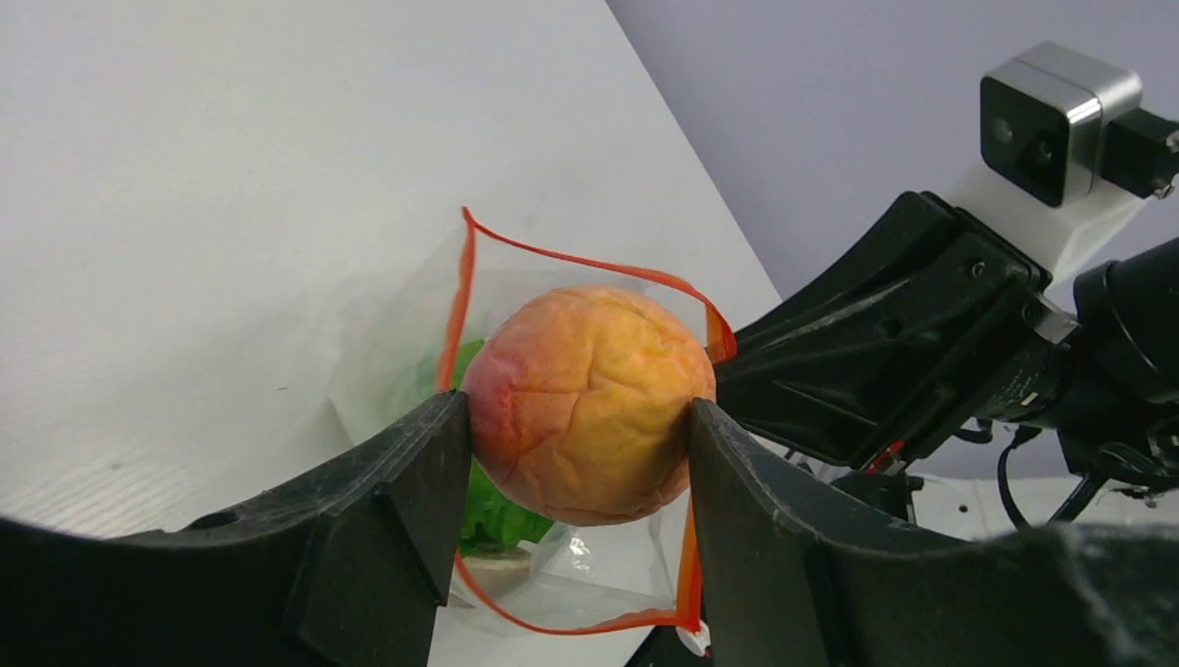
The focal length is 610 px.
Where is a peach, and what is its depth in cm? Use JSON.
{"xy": [584, 400], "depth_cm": 13.7}
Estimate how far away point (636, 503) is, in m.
0.14
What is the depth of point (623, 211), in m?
0.66
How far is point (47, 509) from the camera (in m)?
0.29
